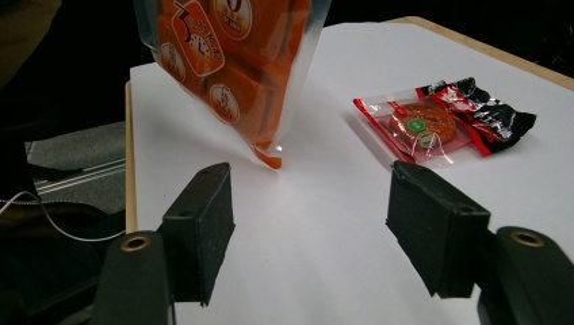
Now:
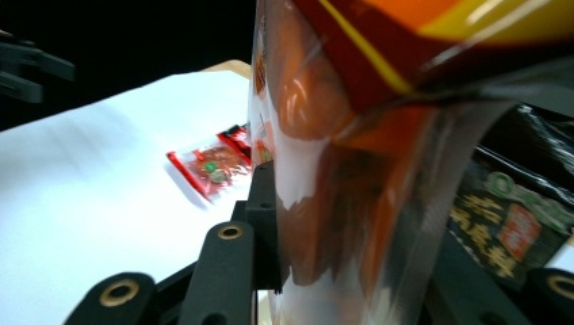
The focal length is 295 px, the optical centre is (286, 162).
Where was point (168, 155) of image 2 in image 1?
[355, 101]
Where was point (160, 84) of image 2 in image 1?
[333, 30]
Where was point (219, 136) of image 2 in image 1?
[419, 90]
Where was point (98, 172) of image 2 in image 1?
hidden
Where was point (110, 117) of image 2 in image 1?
hidden
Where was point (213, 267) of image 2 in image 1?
on the gripper
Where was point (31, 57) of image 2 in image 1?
out of view
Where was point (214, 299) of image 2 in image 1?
on the gripper
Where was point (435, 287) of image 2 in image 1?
on the gripper
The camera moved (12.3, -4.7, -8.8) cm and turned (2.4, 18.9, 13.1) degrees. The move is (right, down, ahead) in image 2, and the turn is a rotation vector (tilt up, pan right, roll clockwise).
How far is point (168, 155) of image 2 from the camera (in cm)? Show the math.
Same point in image 1: (355, 101)
Lens distortion: small
Without the rotation = (355, 101) rotated by (-2.4, -18.9, -13.1) degrees = (243, 112)
Parallax in x = 243 - 168 = 75 px
Pixels from centre = 243 - 286 = -43 px
Depth = (focal length * move right - pixels from centre * move ahead) / parallax = (295 * 12.3 - (-43) * (-8.8)) / 75 = (3628.5 - 378.4) / 75 = 3250.1 / 75 = 43.3 cm
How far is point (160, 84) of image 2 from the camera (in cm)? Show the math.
Same point in image 1: (333, 30)
Lens distortion: small
Without the rotation = (333, 30) rotated by (-2.4, -18.9, -13.1) degrees = (206, 46)
Parallax in x = 206 - 160 = 46 px
Pixels from centre = 206 - 286 = -80 px
Depth = (focal length * move right - pixels from centre * move ahead) / parallax = (295 * 12.3 - (-80) * (-8.8)) / 46 = (3628.5 - 704) / 46 = 2924.5 / 46 = 63.6 cm
